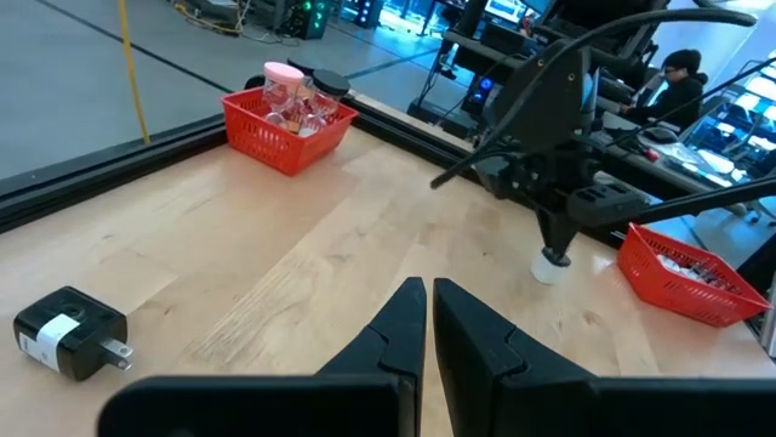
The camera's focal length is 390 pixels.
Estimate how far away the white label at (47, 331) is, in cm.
20.8
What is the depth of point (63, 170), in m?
0.310
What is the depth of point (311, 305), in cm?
31.0
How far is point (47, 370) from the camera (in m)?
0.210
